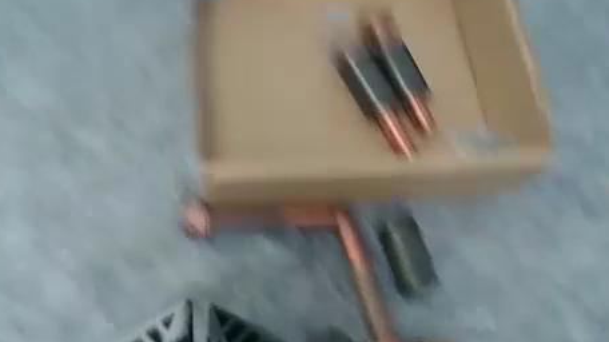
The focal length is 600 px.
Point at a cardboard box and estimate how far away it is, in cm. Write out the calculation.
Pixel: (285, 134)
Edge pixels: (198, 60), (531, 55)
Size in pixels = sqrt((531 - 198)**2 + (60 - 55)**2) = 333 px
Actual size ~ 16.1 cm
Distance from the camera = focal length * actual size / size in pixels = 600 * 16.1 / 333 = 29.0 cm
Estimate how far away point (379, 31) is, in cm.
31.1
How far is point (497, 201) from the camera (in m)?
0.289
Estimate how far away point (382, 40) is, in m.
0.308
